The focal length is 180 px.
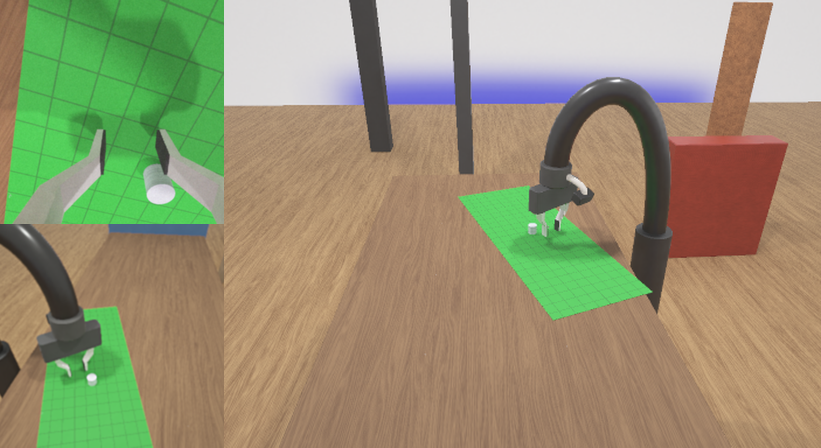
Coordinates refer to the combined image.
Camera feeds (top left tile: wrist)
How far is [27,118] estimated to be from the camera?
138 millimetres

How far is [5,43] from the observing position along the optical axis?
116mm

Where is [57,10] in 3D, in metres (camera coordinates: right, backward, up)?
(-0.031, -0.105, 0.059)

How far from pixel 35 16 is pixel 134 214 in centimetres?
18.7

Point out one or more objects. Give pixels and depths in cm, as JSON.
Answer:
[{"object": "cylinder", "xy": [158, 185], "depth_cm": 13.7}]

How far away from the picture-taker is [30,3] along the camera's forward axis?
10.4 centimetres

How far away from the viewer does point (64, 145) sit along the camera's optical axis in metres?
0.148

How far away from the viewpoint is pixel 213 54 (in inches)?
4.46

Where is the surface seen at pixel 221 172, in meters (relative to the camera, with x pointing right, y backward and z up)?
(0.094, -0.157, -0.052)

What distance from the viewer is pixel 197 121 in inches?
5.33

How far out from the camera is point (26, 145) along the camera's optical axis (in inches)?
5.87

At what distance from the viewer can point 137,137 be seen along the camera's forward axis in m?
0.143
